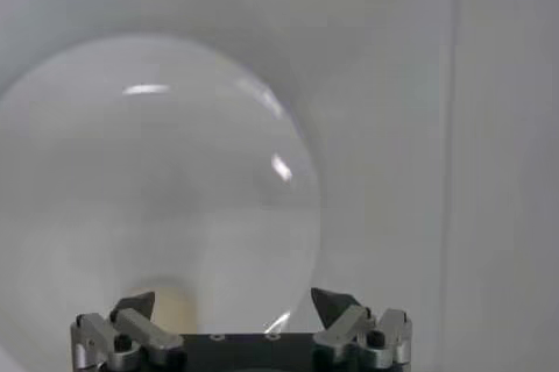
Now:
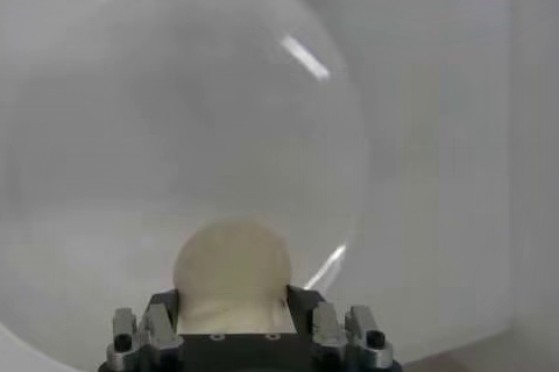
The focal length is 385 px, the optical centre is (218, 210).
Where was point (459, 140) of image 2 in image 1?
[401, 216]
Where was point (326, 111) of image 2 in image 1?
[292, 187]
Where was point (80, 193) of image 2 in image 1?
[80, 238]
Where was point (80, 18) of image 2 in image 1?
[99, 95]
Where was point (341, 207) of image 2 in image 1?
[298, 267]
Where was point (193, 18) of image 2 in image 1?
[191, 102]
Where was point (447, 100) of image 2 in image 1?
[394, 183]
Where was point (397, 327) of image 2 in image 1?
out of view
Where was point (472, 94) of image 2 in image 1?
[414, 180]
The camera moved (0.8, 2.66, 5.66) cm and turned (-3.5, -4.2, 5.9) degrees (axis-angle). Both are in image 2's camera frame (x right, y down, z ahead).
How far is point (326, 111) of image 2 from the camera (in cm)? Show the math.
In image 1: (292, 187)
Lens distortion: small
With the camera's turn undone = (292, 187) rotated by (3.5, 4.2, -5.9) degrees = (318, 154)
Shift in y = 154 − 111 = 43 px
Pixels from centre = 154 − 210 = -56 px
Depth = (focal length × move down − pixels from centre × move ahead) ÷ shift = (385 × 2.66 − (-56) × 5.66) ÷ 43 = (1024.1 − (-316.96)) ÷ 43 = 1341.06 ÷ 43 = 31.2 cm
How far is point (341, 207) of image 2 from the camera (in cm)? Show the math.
In image 1: (298, 267)
Lens distortion: small
With the camera's turn undone = (298, 267) rotated by (3.5, 4.2, -5.9) degrees = (332, 234)
Shift in y = 234 − 207 = 27 px
Pixels from centre = 234 − 210 = 24 px
Depth = (focal length × move down − pixels from centre × move ahead) ÷ shift = (385 × 2.66 − 24 × 5.66) ÷ 27 = (1024.1 − 135.84) ÷ 27 = 888.26 ÷ 27 = 32.9 cm
